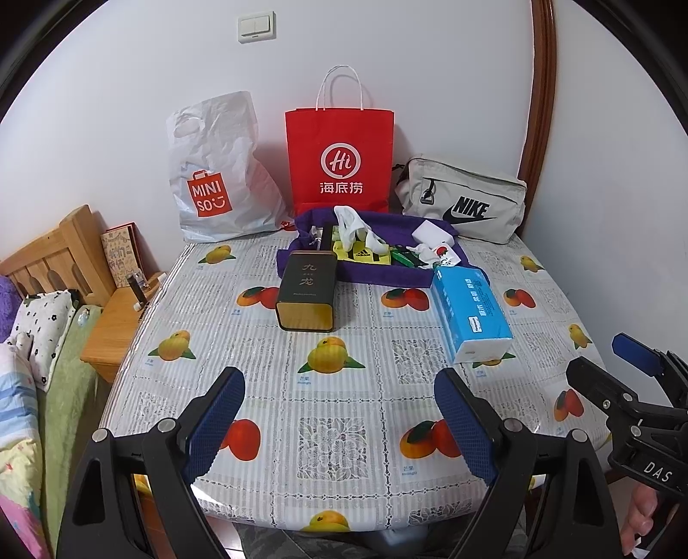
Of the grey fabric waist bag at (x=465, y=202) and the purple cloth tray at (x=387, y=275), the one with the larger depth is the grey fabric waist bag.
Measured from the camera, the dark rectangular tin at (x=308, y=288) is 14 inches away.
The distance from the camera to pixel (x=472, y=207) is 22 inches.
Looking through the camera, the white crinkly plastic shopping bag at (x=219, y=172) is about 17 inches away.
Pixel (x=427, y=235) appears at a camera distance of 21 inches.
Out of the wooden nightstand at (x=112, y=323) and pixel (x=279, y=411), the one further from the camera is the wooden nightstand at (x=112, y=323).
Looking through the camera, pixel (x=462, y=125) is about 22 inches away.
Pixel (x=398, y=236) lies at roughly 23 inches from the camera.
